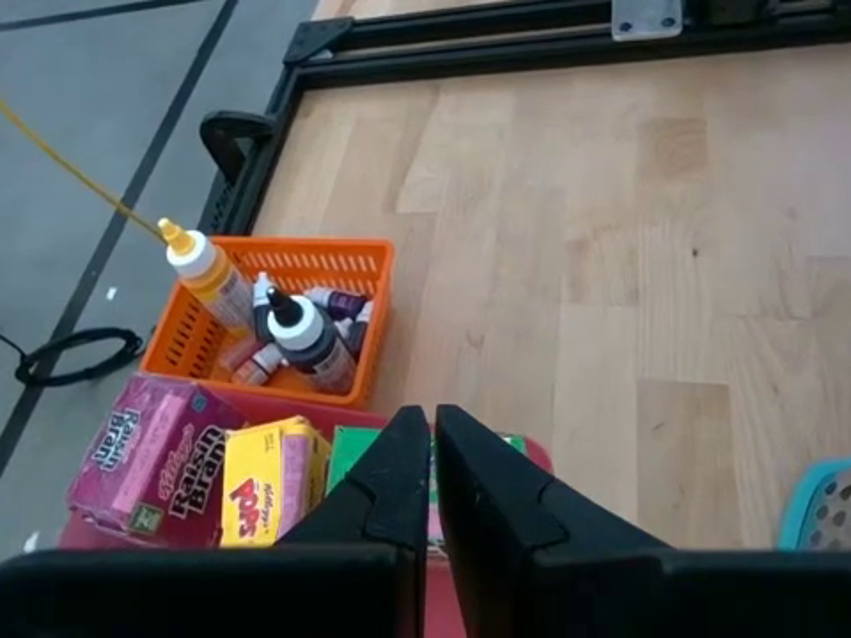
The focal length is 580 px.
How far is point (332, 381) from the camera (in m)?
0.34
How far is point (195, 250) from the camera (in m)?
0.35
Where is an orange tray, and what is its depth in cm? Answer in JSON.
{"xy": [344, 264], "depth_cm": 38.7}
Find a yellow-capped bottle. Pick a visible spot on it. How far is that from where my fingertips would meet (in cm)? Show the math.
Where the fingertips would meet: at (425, 425), depth ≈ 11.0 cm
Yellow-capped bottle: at (211, 277), depth ≈ 36.0 cm
Ahead = object depth - fingertip depth = 36.0 - 11.0 = 25.0 cm
Right of the fingertips ≈ -11.0 cm
Down from the fingertips ≈ -4.9 cm
Straight-line distance = √(ahead² + right² + down²) = √(25.0² + (-11.0)² + (-4.9)²) = 27.7 cm
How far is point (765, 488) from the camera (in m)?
0.29
